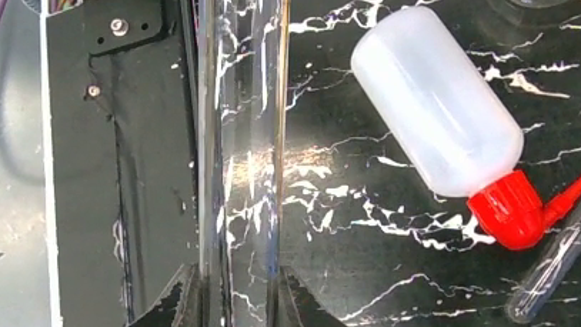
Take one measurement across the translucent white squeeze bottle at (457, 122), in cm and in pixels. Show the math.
Real size ≈ 15.0 cm
Edges: (361, 39), (564, 214)
Apparent size = √((564 - 361)² + (214 - 39)²) = 268 px
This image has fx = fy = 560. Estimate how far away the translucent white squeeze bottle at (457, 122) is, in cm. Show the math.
Depth = focal length · real size / apparent size = 560 · 15.0 / 268 = 31.3 cm
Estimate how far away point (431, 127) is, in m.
0.31
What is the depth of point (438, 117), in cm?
30.9
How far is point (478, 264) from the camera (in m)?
0.34
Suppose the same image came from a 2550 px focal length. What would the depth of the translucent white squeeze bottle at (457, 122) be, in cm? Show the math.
Depth = focal length · real size / apparent size = 2550 · 15.0 / 268 = 142.7 cm
